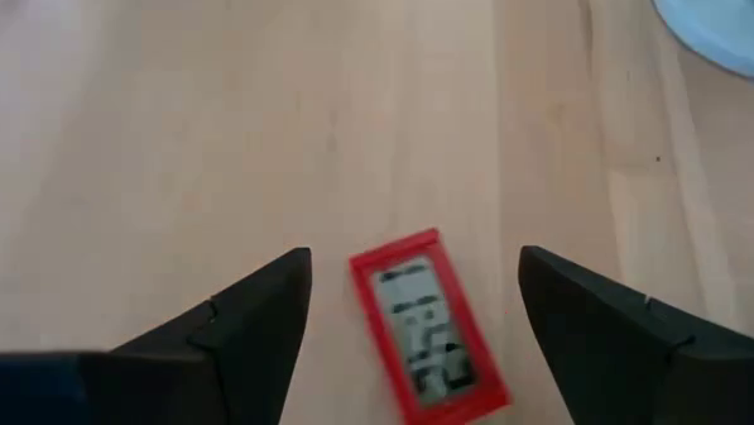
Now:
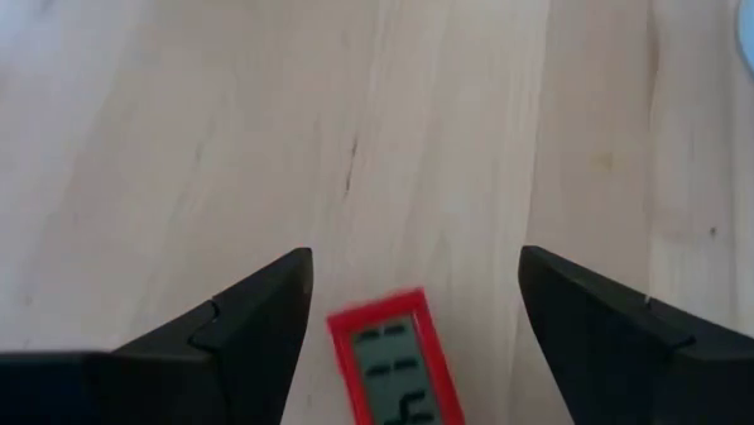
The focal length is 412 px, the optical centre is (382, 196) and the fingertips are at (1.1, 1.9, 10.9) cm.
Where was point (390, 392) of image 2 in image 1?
[415, 327]
